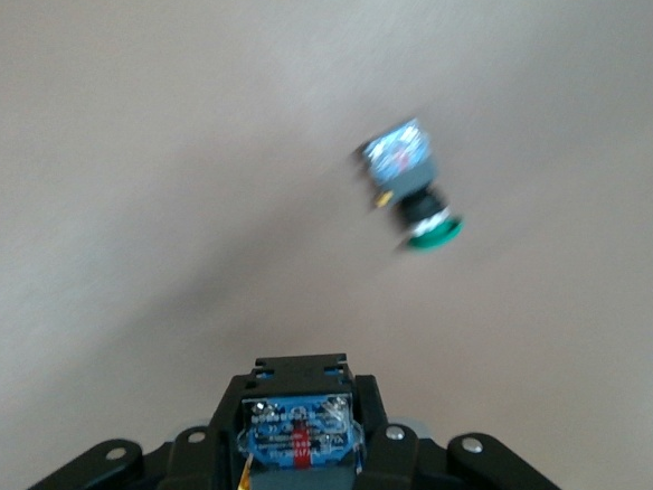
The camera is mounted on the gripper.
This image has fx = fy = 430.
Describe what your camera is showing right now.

A small, slightly blurry object with a green round end, a black middle and a grey, shiny bluish end lies on a plain greyish-beige surface, with my black gripper at the bottom of the view.

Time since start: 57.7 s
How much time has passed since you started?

57.7 seconds have passed since I started.

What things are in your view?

I see a plain pale surface, a small green, black and grey object with a shiny bluish end, and my black gripper with a blue part in its middle.

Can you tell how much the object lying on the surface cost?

No, I can't tell its price from the picture.

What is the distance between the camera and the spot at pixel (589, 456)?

In camera coordinates, the spot at pixel (589, 456) has a depth of 36.3 centimeters.

